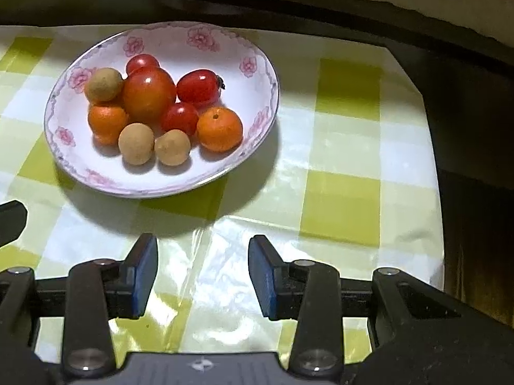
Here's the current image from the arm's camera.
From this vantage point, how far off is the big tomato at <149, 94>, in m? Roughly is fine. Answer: approx. 0.28 m
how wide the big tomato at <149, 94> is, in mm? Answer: approx. 40 mm
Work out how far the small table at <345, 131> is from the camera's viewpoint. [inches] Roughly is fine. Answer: approx. 12 in
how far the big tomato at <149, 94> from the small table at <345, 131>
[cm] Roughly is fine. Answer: approx. 15 cm
